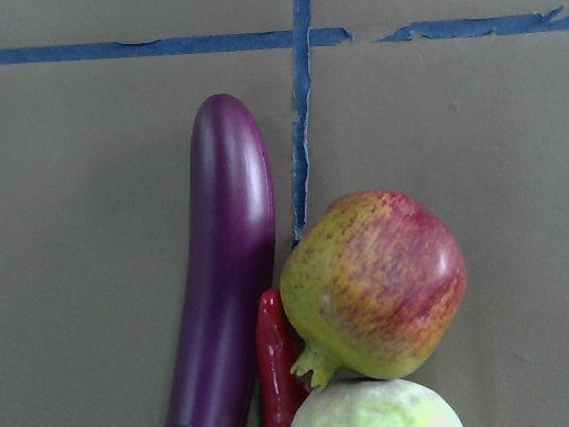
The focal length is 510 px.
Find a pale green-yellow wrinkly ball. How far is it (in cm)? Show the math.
Location: (353, 402)
Edges: (304, 402), (447, 402)
Size in the image = 447 - 304 = 143 px
Actual size ≈ 5.9 cm
Depth = focal length * actual size / size in the image = 510 * 5.9 / 143 = 21.0 cm
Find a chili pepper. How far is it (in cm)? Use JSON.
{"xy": [285, 391], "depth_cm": 22.6}
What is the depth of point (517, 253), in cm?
25.0
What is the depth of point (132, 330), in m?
0.28
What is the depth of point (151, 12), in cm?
30.2
